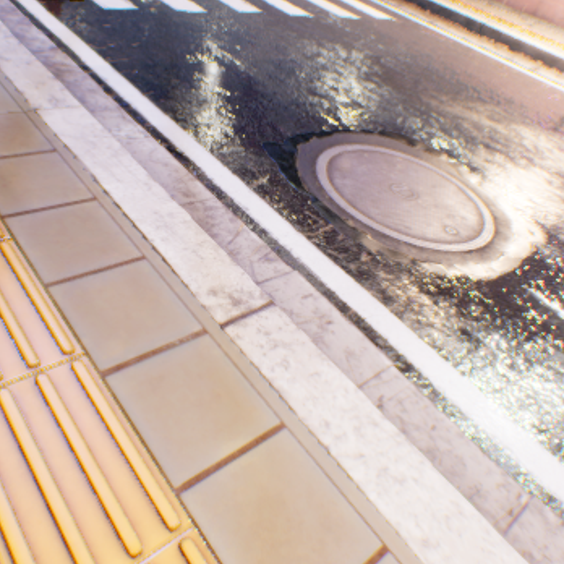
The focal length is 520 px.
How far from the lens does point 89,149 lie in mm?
2014

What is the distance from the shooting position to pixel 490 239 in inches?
112

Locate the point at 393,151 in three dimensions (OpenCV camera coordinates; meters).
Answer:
(0.71, -0.86, 3.37)

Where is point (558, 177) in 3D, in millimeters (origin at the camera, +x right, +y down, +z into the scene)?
(1963, -768, 3815)

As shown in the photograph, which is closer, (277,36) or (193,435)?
(193,435)

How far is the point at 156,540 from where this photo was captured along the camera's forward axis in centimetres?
106

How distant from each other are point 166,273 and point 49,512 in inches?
30.4

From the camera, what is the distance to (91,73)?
9.92 ft

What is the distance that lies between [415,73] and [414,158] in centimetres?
198

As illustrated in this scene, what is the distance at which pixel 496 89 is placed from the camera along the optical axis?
206 inches

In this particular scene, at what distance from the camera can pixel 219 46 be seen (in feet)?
13.2

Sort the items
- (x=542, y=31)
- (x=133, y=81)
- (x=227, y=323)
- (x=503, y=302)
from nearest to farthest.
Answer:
(x=227, y=323)
(x=503, y=302)
(x=133, y=81)
(x=542, y=31)

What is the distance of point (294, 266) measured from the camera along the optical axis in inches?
85.9

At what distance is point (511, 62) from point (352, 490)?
6588mm

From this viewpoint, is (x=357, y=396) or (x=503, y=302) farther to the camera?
(x=503, y=302)

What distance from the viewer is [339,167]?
299 centimetres

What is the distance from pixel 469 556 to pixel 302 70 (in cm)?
371

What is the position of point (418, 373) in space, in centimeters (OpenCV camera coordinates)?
(48, 32, 193)

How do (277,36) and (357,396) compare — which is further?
(277,36)

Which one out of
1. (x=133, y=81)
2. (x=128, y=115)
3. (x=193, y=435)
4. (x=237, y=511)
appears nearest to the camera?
(x=237, y=511)

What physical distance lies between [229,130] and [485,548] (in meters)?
2.38

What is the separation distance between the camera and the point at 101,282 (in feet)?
4.96

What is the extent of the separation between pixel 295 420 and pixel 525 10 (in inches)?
358
